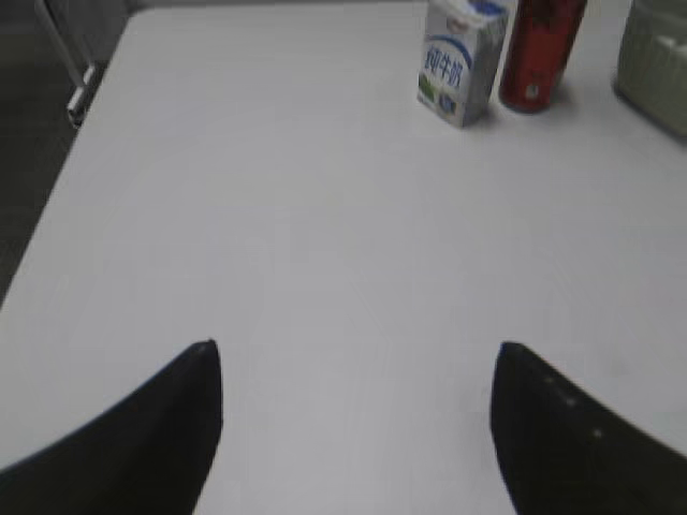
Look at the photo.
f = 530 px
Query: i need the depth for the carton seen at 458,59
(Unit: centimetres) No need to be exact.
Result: 46 cm.
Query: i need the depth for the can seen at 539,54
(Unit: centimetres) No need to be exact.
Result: 47 cm.
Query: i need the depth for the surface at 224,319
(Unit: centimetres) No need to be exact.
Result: 38 cm.
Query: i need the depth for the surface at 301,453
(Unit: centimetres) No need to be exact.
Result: 33 cm.
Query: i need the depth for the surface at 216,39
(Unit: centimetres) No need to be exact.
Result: 59 cm.
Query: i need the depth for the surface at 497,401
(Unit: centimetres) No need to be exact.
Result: 11 cm.
